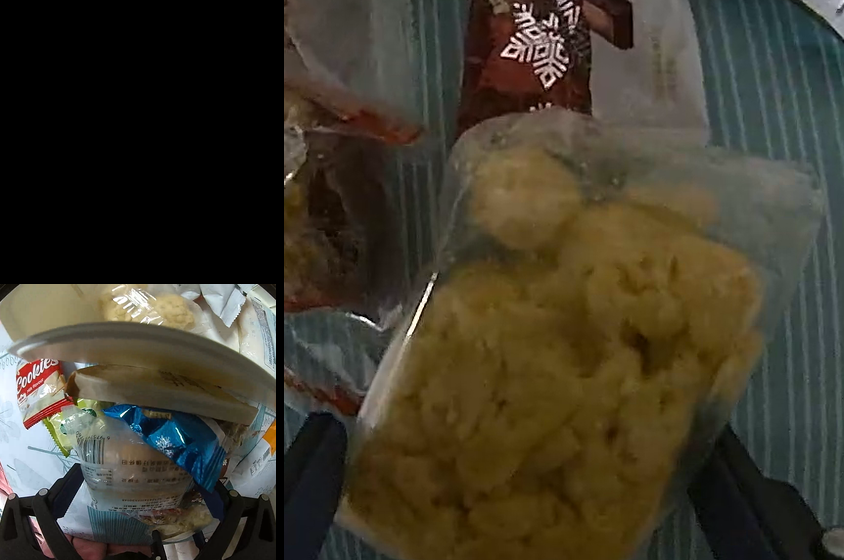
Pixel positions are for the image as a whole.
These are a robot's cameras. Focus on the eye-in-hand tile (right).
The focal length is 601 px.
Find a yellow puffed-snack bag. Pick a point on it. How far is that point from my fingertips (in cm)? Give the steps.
Where the fingertips would meet: at (520, 430), depth ≈ 12.9 cm
Yellow puffed-snack bag: at (563, 374), depth ≈ 9.4 cm
Forward = object depth - fingertip depth = 9.4 - 12.9 = -3.5 cm
Right of the fingertips ≈ 0.6 cm
Down from the fingertips ≈ -1.9 cm
Total distance = √(forward² + right² + down²) = √((-3.5)² + 0.6² + (-1.9)²) = 4.0 cm
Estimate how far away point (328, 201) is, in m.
0.11
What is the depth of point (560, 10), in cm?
11.9
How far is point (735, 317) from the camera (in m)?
0.09
